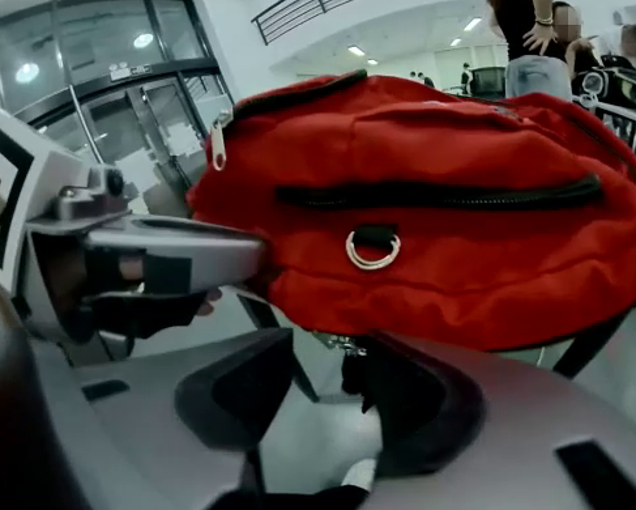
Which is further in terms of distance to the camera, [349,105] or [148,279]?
[349,105]

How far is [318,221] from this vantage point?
0.440 ft

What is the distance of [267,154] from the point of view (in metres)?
0.117

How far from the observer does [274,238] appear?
5.72 inches

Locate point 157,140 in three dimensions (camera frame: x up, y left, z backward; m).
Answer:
(1.557, 2.328, -2.094)

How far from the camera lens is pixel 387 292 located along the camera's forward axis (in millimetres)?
107

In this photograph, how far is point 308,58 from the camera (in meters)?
3.238

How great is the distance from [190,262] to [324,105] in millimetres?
151

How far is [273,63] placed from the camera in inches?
122.09

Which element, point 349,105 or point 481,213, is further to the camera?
point 349,105

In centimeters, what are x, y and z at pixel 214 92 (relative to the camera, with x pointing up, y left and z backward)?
(299.1, 199.7, -274.9)

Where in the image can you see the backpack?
[451,226]

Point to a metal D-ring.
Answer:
(372,249)

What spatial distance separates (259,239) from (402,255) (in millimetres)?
91

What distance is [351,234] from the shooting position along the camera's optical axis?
12.3 centimetres

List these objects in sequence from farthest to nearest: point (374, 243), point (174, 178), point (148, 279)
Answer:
1. point (174, 178)
2. point (374, 243)
3. point (148, 279)

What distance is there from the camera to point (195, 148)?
260.4 cm

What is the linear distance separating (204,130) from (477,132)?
12.461 feet

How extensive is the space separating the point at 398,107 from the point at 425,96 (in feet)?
0.514
